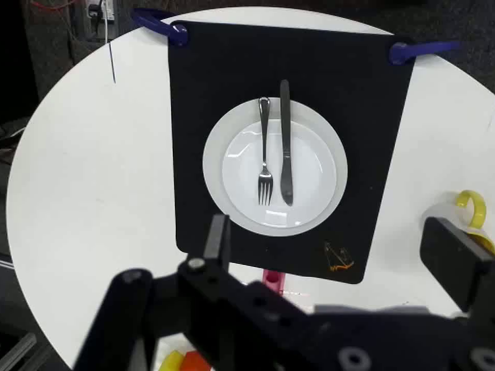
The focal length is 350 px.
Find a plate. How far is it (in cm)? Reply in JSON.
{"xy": [232, 148], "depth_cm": 58.7}
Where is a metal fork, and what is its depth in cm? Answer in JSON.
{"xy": [264, 102], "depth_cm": 53.4}
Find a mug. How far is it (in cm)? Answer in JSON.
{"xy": [454, 207], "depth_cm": 56.6}
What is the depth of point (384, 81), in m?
0.518
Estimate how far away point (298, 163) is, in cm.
58.1
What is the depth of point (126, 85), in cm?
61.0
